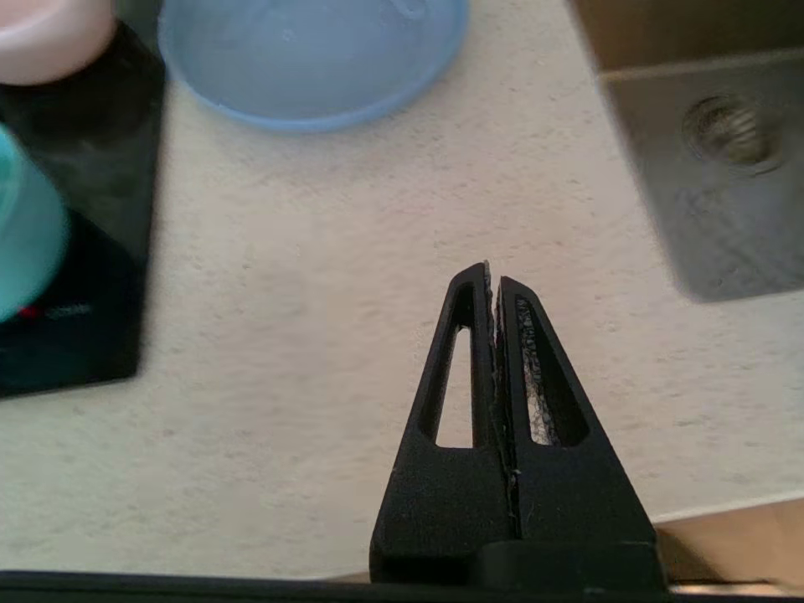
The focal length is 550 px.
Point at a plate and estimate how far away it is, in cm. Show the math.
Location: (312, 59)
Endpoints: (167, 66), (449, 66)
Apparent span = 449 - 167 = 282 px
True span: about 18.0 cm
Distance from the camera = focal length * true span / apparent span = 550 * 18.0 / 282 = 35.1 cm
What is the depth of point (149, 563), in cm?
25.2
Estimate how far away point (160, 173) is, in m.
0.34
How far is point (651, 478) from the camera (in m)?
0.26
